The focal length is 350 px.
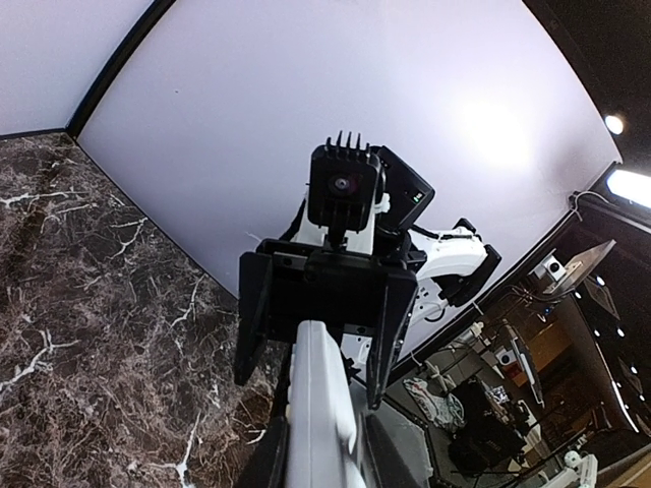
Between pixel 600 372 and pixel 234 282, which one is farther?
pixel 600 372

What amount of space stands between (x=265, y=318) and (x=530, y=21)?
2.734 ft

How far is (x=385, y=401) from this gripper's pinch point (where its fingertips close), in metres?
0.899

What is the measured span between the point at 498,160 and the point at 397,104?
258 mm

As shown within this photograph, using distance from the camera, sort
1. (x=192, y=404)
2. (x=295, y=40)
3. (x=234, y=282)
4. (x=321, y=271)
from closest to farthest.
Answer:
(x=321, y=271)
(x=192, y=404)
(x=295, y=40)
(x=234, y=282)

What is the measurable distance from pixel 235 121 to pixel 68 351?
536 millimetres

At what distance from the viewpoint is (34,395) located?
0.266 meters

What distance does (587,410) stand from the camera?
10.931ft

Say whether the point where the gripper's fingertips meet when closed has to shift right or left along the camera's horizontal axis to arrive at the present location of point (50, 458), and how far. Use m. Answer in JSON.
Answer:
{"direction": "left", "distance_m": 0.272}

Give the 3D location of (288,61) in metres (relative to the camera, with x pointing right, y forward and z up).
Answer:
(-0.058, 0.641, 0.373)

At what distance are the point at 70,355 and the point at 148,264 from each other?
262 mm

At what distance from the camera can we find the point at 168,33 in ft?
2.041

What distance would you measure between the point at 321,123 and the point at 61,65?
0.552 m

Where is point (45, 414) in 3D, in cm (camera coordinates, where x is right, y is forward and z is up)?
(-29.0, 26.3, -18.0)

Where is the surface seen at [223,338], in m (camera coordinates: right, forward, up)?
(-0.171, 0.607, -0.169)

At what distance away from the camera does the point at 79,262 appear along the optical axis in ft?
1.485

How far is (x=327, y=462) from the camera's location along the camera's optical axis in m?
0.071

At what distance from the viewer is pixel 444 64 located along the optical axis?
2.051 feet

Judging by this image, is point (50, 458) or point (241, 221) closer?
point (50, 458)

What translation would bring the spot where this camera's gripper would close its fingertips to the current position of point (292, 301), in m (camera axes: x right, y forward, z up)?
(-0.019, 0.145, 0.015)

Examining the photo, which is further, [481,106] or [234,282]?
[234,282]

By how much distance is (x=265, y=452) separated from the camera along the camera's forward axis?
0.232 feet

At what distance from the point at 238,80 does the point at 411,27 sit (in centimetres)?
37.5

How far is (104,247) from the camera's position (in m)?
0.519

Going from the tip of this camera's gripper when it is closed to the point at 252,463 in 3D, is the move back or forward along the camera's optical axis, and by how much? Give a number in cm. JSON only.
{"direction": "back", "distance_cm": 2.6}

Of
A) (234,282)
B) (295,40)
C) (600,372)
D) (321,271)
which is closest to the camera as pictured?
(321,271)

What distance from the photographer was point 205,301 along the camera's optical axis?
0.644 metres
